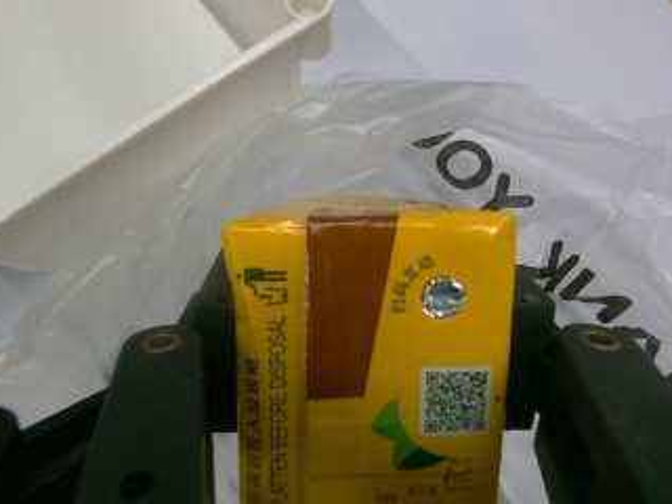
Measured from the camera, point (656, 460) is 0.051 metres away.
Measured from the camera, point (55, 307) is 0.161 metres away.
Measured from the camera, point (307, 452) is 0.074 metres away.
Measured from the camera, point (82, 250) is 0.213 metres away.
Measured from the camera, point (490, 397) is 0.073 metres away.
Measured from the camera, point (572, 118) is 0.178 metres away.
